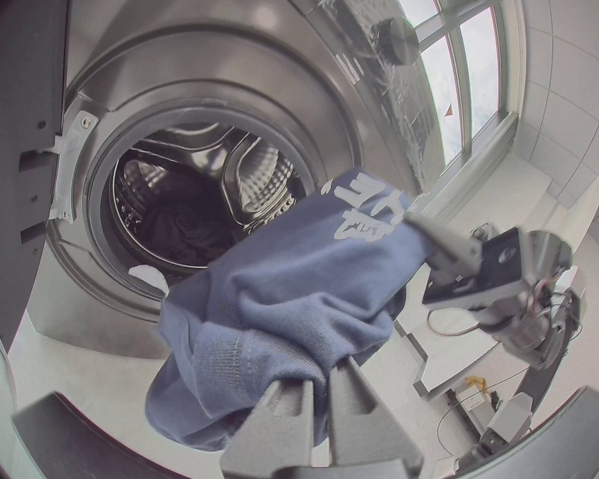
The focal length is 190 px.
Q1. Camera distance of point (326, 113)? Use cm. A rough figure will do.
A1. approx. 19 cm

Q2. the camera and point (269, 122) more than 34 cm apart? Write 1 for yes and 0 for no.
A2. 0

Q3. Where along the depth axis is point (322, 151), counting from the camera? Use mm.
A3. approx. 226 mm

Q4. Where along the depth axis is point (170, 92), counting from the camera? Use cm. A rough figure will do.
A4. approx. 13 cm

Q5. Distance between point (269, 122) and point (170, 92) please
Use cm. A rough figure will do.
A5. approx. 10 cm

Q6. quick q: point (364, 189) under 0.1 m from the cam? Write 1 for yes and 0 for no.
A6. 0

